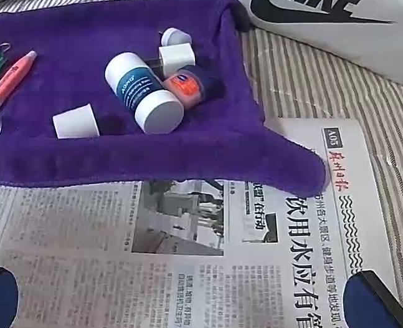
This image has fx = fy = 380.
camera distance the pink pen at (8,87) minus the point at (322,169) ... 0.067 m
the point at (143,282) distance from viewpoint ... 0.231 m
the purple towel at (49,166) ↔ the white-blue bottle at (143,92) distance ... 0.089 m
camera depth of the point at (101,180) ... 0.276 m
